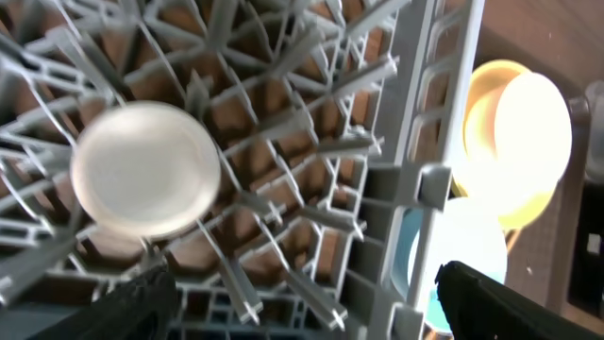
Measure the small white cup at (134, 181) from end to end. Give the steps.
Physical size ≈ 6.0 cm
Edge pixels: (95, 221), (196, 120)
Size in the image = sqrt((196 - 95)^2 + (221 - 120)^2) = 143 px
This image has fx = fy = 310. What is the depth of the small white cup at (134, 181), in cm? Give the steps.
Distance from the camera = focal length * physical size / size in the image = 310 * 6.0 / 143 = 13.0 cm
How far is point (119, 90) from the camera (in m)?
0.206
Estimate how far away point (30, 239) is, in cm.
18.8
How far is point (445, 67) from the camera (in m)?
0.225
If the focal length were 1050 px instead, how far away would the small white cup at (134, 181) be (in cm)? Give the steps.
Distance from the camera = focal length * physical size / size in the image = 1050 * 6.0 / 143 = 44.1 cm
